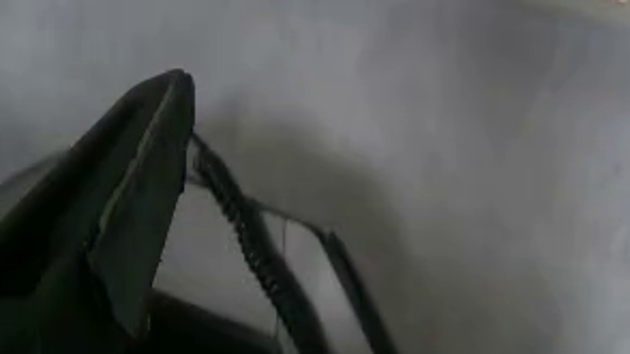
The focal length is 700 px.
- In this picture, how far from the camera is the spot at (543, 41)? Report lengths in cm.
= 79.6
- the spot at (258, 121) or the spot at (502, 234) nearer to camera
= spot at (502, 234)
- Next: depth of the spot at (114, 61) minus depth of the spot at (320, 198). Report lengths in cm.
= 12.9
- what is distance of the spot at (356, 131) to the camera
Report lengths in cm.
= 83.8
- Give an estimate of the distance between the spot at (543, 41) and the spot at (502, 234). Report lengths in cm.
= 23.6
- Tell me how far into the scene the spot at (408, 78) sits, measured from the camera. Report lengths in cm.
= 83.5
- how far apart the spot at (114, 61) and the spot at (356, 131)
Report lengths in cm.
= 35.1
